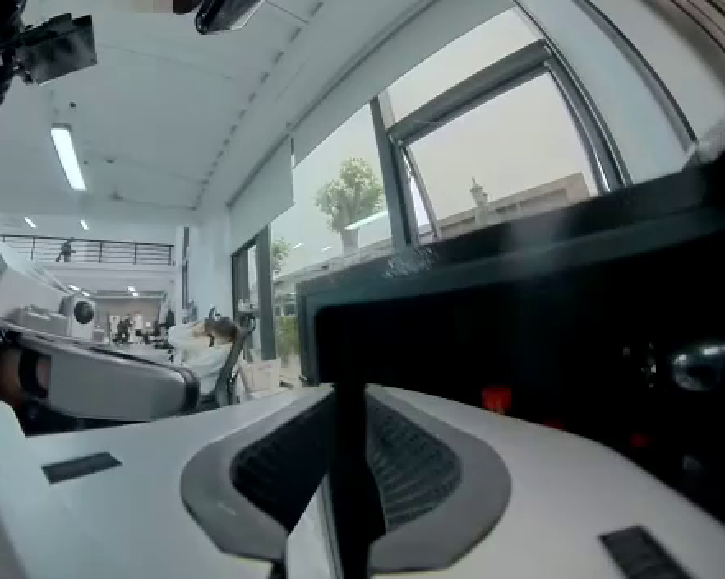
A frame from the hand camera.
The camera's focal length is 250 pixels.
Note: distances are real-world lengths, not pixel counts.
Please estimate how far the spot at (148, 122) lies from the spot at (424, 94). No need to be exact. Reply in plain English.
The vector from the spot at (148, 122) to the spot at (424, 94) has a length of 233 centimetres.
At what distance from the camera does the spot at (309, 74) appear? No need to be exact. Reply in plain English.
The depth of the spot at (309, 74) is 131 centimetres.
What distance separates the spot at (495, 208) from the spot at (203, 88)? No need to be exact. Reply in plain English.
A straight line from the spot at (495, 208) to the spot at (203, 88) would be 222 centimetres long.
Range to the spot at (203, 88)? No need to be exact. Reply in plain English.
The camera depth at the spot at (203, 88) is 135 centimetres.
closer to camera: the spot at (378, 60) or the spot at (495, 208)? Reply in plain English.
Looking at the spot at (378, 60) and the spot at (495, 208), the camera sits closer to the spot at (495, 208).
